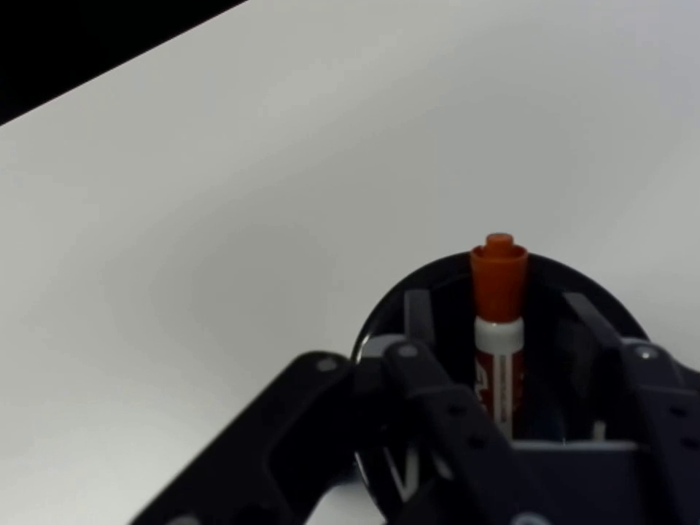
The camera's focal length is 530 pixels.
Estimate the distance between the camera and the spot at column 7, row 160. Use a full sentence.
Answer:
The spot at column 7, row 160 sits 35 centimeters from the camera.
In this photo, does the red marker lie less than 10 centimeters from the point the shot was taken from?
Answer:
No
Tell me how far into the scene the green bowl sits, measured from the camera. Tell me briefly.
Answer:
I can't see the green bowl here.
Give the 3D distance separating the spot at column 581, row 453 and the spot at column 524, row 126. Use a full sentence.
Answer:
Between the spot at column 581, row 453 and the spot at column 524, row 126, the distance is 27 centimeters.
